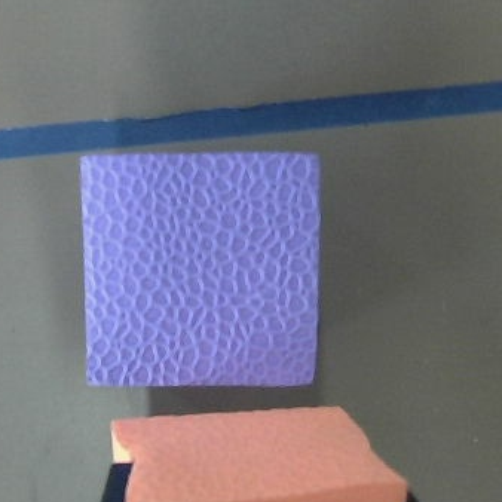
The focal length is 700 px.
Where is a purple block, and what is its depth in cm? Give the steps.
Position in the image: (201, 242)
Edge pixels: (85, 269), (317, 269)
Apparent span = 317 - 85 = 232 px
Physical span ≈ 5.3 cm
Depth = focal length * physical span / apparent span = 700 * 5.3 / 232 = 16.0 cm
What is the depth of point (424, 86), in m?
0.228
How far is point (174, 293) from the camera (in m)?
0.159
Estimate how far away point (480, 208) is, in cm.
23.3
